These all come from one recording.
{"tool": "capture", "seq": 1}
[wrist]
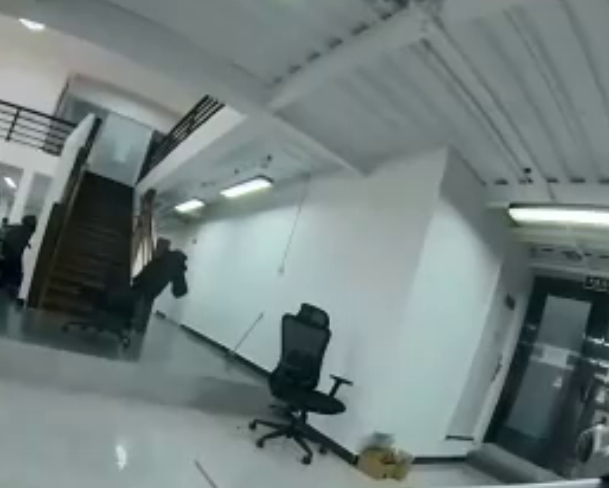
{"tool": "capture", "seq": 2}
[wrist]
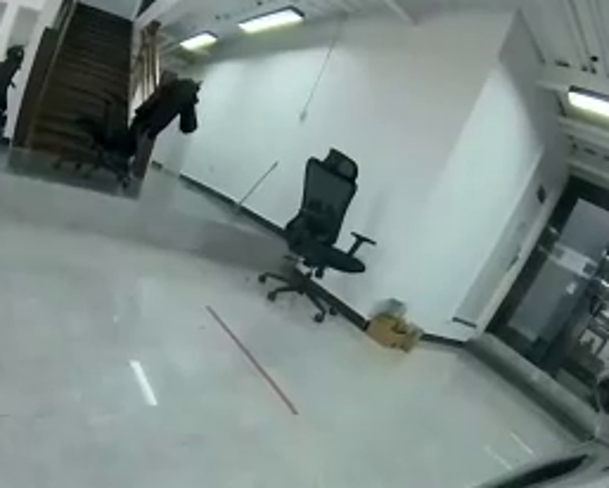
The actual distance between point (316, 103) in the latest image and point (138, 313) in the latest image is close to 3.18 metres.
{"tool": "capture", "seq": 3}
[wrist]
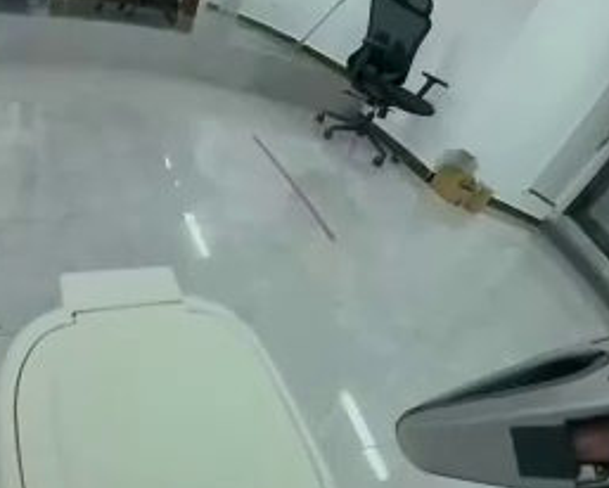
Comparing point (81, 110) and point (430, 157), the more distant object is point (430, 157).
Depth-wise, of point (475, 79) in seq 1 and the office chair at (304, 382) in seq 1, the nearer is point (475, 79) in seq 1.
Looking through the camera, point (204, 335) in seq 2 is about 1.54 metres away.
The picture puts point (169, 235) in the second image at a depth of 2.67 metres.
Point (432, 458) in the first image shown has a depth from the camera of 3.22 metres.
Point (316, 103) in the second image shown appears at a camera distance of 3.95 metres.
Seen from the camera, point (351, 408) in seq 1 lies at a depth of 2.78 metres.
